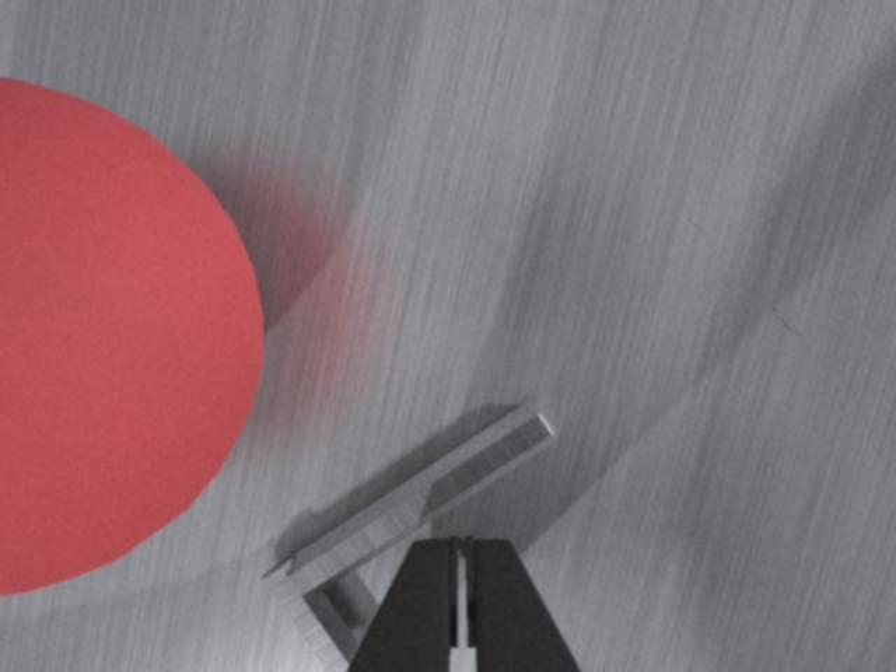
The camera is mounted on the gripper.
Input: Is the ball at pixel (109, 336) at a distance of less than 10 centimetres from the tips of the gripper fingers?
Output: Yep
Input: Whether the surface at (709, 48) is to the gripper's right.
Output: Yep
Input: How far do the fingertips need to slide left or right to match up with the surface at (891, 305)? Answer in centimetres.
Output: Around 5.8 centimetres right.
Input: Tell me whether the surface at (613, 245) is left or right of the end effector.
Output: Confirmed: right.
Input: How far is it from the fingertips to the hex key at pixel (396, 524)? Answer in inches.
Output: The gap is 0.4 inches.
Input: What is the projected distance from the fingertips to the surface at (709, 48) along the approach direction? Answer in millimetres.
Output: Estimated 17 millimetres.
